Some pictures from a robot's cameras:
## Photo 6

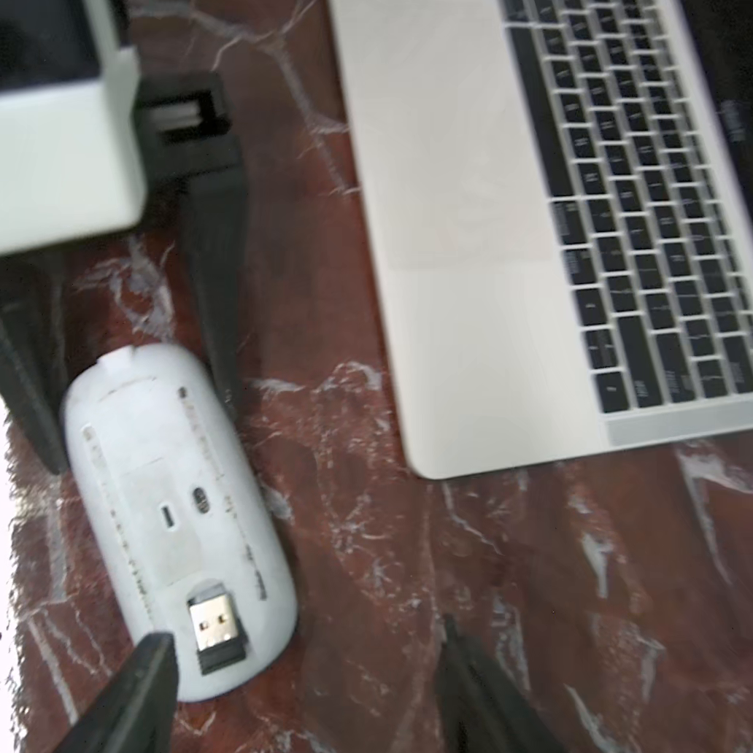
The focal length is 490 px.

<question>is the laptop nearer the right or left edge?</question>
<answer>Right</answer>
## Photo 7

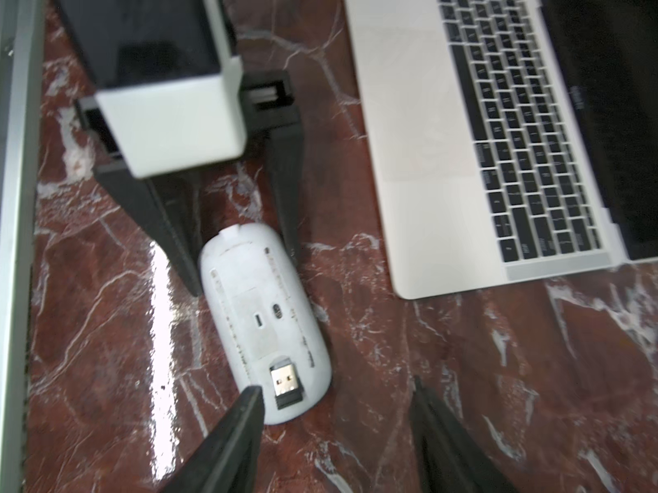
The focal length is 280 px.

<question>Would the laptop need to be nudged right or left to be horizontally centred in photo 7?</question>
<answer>Left</answer>
